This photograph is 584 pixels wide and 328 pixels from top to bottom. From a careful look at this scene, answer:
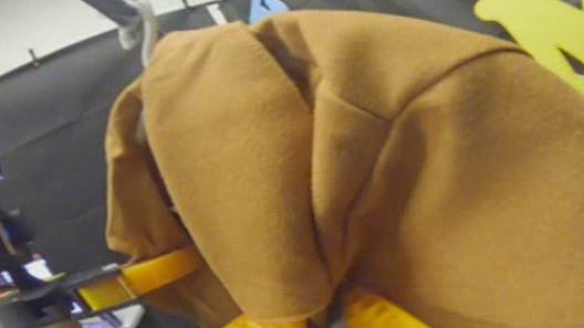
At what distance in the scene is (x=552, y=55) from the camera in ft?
1.248

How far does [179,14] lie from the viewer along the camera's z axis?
1.072 m

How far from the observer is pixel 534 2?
1.144ft

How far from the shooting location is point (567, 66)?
0.365m

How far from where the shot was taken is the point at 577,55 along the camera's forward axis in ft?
1.101
